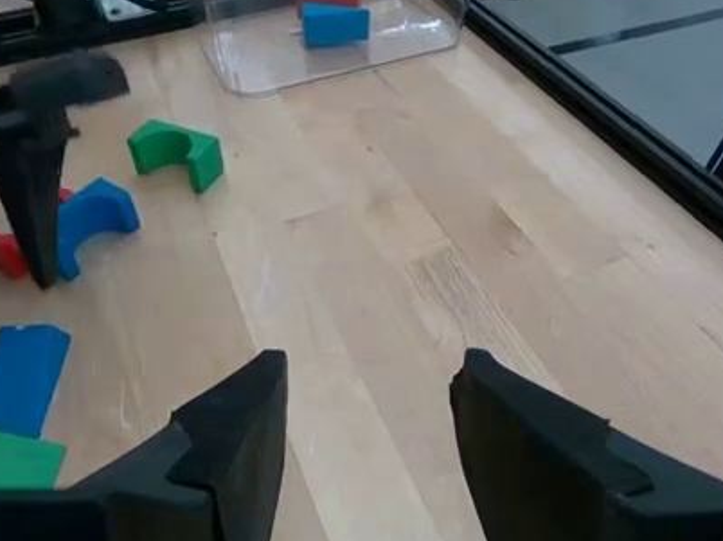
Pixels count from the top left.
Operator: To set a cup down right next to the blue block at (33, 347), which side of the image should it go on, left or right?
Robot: Left.
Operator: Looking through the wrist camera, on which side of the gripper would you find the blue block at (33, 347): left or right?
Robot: Left.
